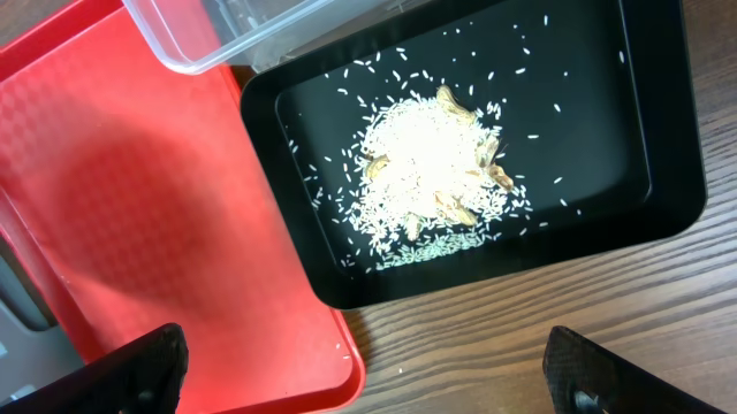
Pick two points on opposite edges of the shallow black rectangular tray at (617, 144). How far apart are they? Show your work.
True size ~ 27.4 cm
Edge pixels: (271, 184), (690, 86)
Size in pixels = sqrt((690 - 271)**2 + (184 - 86)**2) = 430 px
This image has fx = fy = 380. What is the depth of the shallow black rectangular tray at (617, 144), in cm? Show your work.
Depth = focal length * true size / size in pixels = 380 * 27.4 / 430 = 24.2 cm
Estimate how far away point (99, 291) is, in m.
0.38
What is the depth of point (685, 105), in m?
0.22
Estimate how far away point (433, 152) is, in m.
0.28
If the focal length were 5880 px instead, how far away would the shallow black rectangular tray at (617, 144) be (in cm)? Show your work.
Depth = focal length * true size / size in pixels = 5880 * 27.4 / 430 = 374.7 cm
